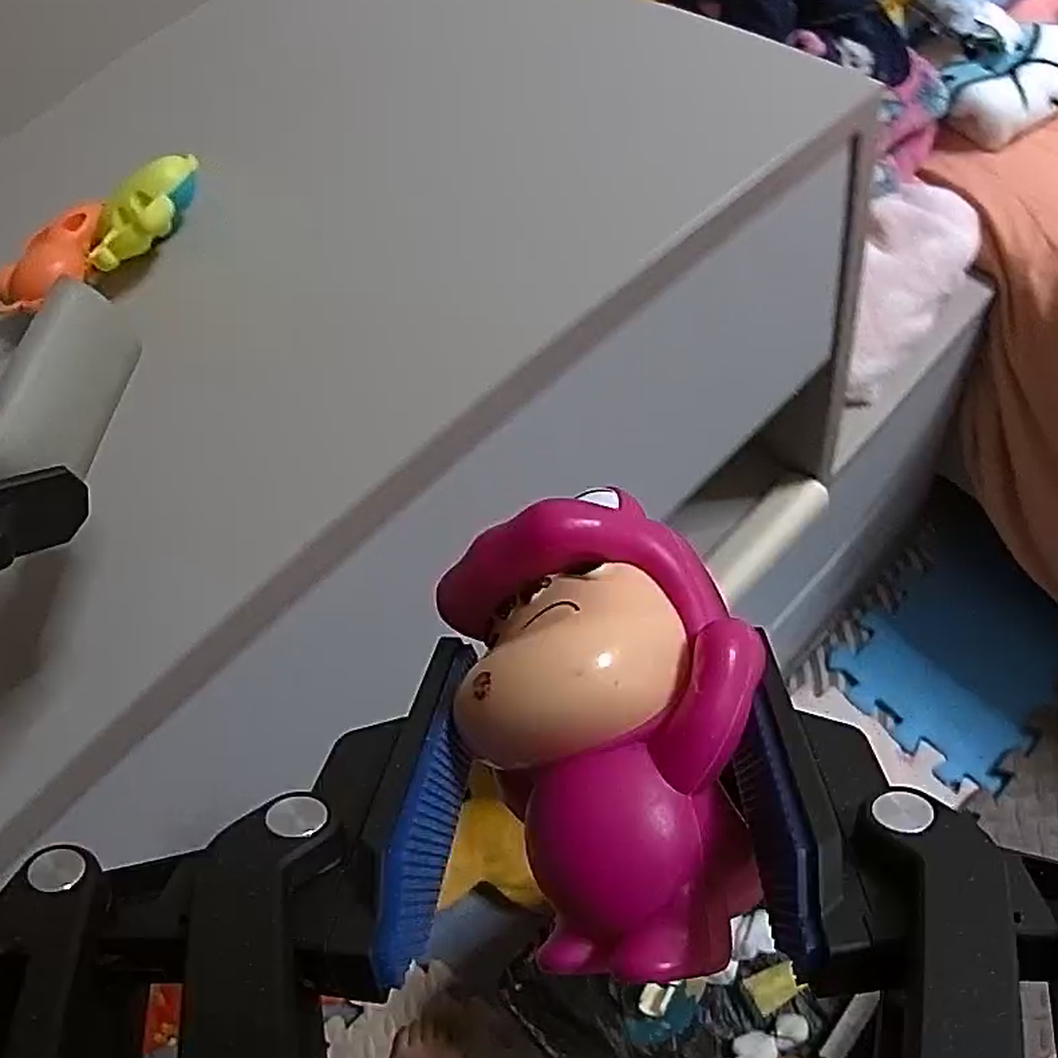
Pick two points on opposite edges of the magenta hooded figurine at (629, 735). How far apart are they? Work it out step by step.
Actual size ≈ 3.2 cm
Edges: (478, 758), (746, 718)
Size in pixels = √((746 − 478)² + (758 − 718)²) = 271 px
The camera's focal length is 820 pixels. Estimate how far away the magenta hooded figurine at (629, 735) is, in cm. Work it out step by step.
Distance = focal length × actual size / size in pixels = 820 × 3.2 / 271 = 9.7 cm
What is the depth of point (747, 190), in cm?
29.3
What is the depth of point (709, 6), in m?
0.525
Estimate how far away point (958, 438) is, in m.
0.831
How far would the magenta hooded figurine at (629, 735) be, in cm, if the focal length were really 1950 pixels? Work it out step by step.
Distance = focal length × actual size / size in pixels = 1950 × 3.2 / 271 = 23.0 cm
